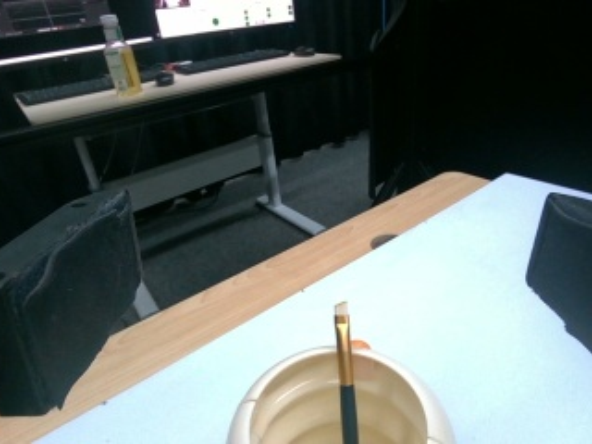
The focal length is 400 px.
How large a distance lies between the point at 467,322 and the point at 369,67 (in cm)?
117.9

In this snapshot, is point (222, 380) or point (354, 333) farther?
point (354, 333)

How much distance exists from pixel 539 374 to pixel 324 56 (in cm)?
138.2

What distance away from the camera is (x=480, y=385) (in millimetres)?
294

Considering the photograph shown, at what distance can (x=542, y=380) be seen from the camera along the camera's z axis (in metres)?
0.291

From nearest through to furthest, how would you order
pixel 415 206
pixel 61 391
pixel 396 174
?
pixel 61 391 < pixel 415 206 < pixel 396 174

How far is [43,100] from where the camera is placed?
1.174 m

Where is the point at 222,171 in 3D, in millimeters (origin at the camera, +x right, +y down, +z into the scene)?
(-340, -237, 1886)

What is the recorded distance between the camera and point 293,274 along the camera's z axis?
18.54 inches

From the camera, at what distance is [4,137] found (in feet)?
2.758

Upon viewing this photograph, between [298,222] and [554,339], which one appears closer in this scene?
[554,339]

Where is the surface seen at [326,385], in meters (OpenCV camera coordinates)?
(0.017, 0.092, 0.226)

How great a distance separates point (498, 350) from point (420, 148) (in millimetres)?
1266

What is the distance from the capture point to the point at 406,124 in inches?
56.76

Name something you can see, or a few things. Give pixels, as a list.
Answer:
- brush (343, 369)
- cup (333, 407)

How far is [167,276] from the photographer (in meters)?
1.644

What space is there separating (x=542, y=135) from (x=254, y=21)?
1.185 m

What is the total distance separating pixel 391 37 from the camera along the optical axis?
1370 mm
